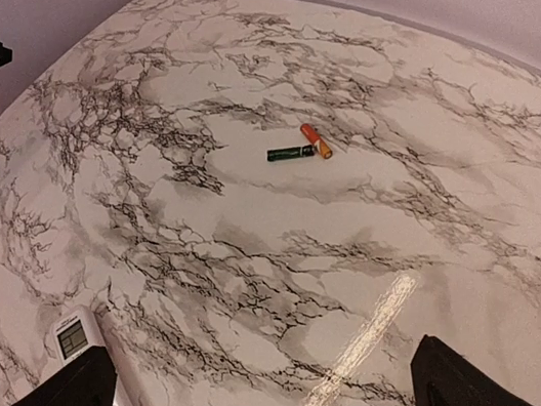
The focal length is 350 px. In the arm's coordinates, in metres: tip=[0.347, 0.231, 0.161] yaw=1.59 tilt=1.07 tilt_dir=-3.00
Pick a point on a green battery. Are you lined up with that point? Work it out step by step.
Green battery: pixel (276, 155)
Going straight down, the gripper lands at: (311, 383)
Gap right in the picture ≈ -0.017 m
Gap up in the picture ≈ 0.199 m
Picture right, in the arm's axes = (cos(yaw), sin(yaw)) = (cos(1.59), sin(1.59)) = (-0.019, 1.000)
Picture up, in the arm's axes = (-sin(yaw), cos(yaw)) = (-1.000, -0.019)
Move = gap right × picture right + gap up × picture up = -0.017 × (-0.019, 1.000) + 0.199 × (-1.000, -0.019) = (-0.199, -0.021) m
Target = tip + move = (0.347, 0.231) + (-0.199, -0.021) = (0.148, 0.210) m
Length of the move = √((-0.199)² + (-0.021)²) = 0.200 m
Lined up (within 0.02 m)? 0.200 ≥ 0.02, so no
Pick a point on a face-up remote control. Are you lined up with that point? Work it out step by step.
Face-up remote control: pixel (77, 332)
Going straight down, the gripper lands at: (311, 383)
Gap right in the picture ≈ -0.192 m
Gap up in the picture ≈ 0.035 m
Picture right, in the arm's axes = (cos(yaw), sin(yaw)) = (cos(1.59), sin(1.59)) = (-0.019, 1.000)
Picture up, in the arm's axes = (-sin(yaw), cos(yaw)) = (-1.000, -0.019)
Move = gap right × picture right + gap up × picture up = -0.192 × (-0.019, 1.000) + 0.035 × (-1.000, -0.019) = (-0.031, -0.193) m
Target = tip + move = (0.347, 0.231) + (-0.031, -0.193) = (0.316, 0.038) m
Length of the move = √((-0.031)² + (-0.193)²) = 0.195 m
Lined up (within 0.02 m)? 0.195 ≥ 0.02, so no
